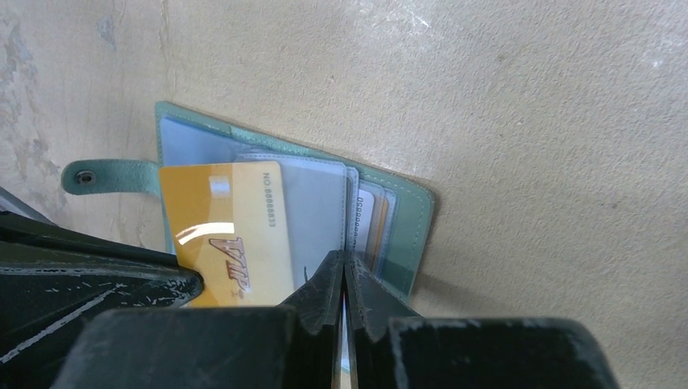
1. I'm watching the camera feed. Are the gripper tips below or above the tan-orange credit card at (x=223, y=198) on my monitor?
below
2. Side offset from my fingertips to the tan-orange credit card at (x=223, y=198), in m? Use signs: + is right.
-0.053
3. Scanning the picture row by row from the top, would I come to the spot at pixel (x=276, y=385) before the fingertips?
no
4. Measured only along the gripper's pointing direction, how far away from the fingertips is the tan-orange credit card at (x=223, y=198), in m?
0.023
